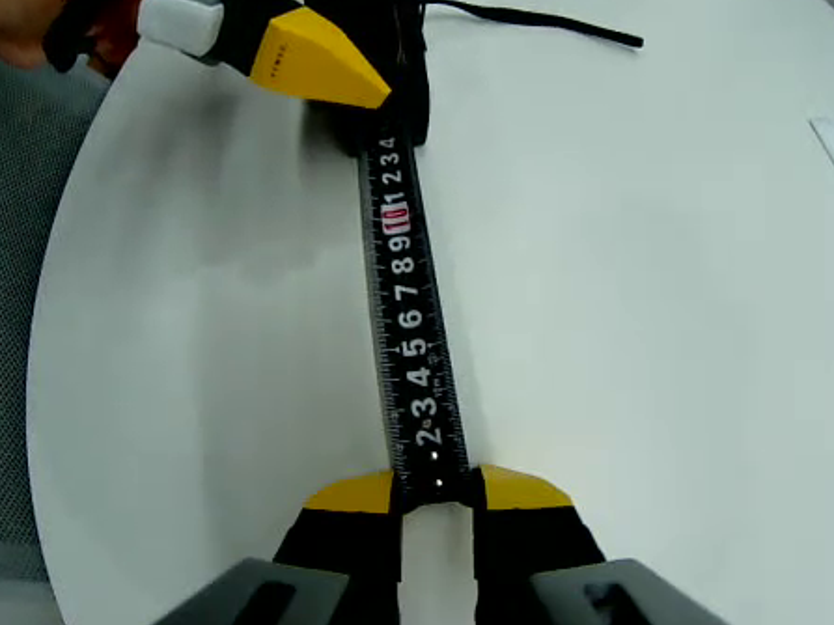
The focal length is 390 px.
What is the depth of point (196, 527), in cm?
11.6
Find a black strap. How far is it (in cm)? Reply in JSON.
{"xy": [497, 13], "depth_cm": 20.5}
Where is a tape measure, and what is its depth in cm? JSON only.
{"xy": [422, 418], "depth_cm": 11.2}
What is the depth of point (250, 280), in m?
0.153
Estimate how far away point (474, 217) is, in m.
0.158
